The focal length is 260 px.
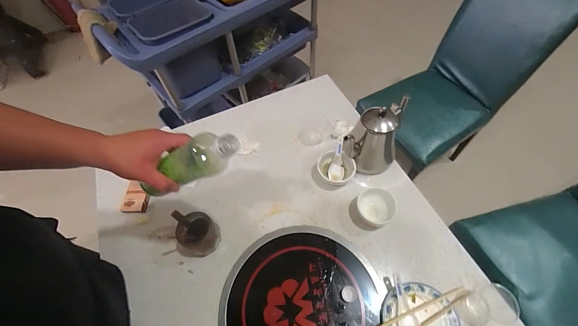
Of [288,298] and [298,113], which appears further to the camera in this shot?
[298,113]

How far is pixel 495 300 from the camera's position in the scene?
54.0cm

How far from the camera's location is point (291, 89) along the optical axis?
90.9 centimetres

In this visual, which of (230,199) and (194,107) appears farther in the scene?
(194,107)

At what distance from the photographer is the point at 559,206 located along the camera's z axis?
927 millimetres

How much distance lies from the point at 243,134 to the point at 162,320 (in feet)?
1.635

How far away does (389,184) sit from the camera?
0.704m

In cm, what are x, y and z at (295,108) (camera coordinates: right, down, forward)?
(2.1, -17.5, 84.1)

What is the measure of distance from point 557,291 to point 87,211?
1.354m

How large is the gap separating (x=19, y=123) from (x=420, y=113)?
1285 mm

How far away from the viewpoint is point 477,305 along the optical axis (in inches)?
21.45

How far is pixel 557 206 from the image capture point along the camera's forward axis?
3.039ft

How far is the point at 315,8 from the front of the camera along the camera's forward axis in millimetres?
1284

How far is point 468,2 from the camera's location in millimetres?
1032

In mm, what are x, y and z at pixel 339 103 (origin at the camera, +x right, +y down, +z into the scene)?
(159, -187, 826)

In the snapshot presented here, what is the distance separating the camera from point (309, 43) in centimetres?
137.9

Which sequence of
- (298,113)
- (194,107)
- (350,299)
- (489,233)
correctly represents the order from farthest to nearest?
(194,107)
(489,233)
(298,113)
(350,299)

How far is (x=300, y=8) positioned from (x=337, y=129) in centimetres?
81.7

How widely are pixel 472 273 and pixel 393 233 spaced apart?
176 mm

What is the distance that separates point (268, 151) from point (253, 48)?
743mm

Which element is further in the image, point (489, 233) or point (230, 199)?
point (489, 233)

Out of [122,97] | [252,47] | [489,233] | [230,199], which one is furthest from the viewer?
[122,97]

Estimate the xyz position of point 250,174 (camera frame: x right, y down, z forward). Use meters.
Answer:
(-0.109, 0.034, 0.743)
